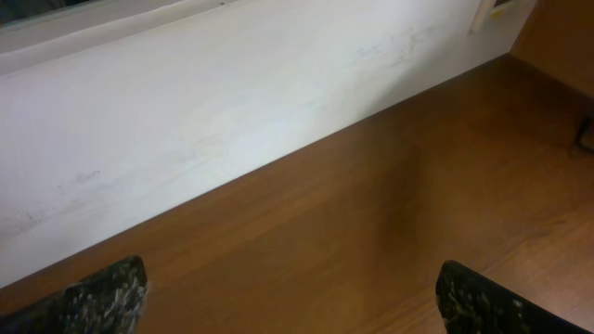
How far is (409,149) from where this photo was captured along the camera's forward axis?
696 millimetres

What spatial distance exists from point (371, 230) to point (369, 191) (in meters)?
0.09

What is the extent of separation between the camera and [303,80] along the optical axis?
22.53 inches

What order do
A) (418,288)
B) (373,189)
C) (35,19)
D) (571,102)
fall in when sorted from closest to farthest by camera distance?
(35,19), (418,288), (373,189), (571,102)

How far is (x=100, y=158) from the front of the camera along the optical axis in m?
0.48

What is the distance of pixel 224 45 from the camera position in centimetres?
44.9

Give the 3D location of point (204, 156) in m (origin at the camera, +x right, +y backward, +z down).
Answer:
(-0.180, -0.584, -0.022)

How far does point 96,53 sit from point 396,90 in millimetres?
627

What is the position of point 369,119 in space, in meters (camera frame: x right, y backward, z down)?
(0.182, -0.762, -0.122)

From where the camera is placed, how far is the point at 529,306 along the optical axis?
6.6 centimetres

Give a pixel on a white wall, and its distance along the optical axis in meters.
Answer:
(232,101), 0.526 meters

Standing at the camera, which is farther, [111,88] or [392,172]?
[392,172]

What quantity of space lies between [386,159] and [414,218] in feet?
0.50

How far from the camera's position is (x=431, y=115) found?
75.9 centimetres

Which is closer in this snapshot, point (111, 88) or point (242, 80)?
point (111, 88)

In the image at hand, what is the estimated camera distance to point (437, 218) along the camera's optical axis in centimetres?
58.9

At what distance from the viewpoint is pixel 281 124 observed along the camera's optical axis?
63.0 cm

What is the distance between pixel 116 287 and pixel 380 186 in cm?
60.4
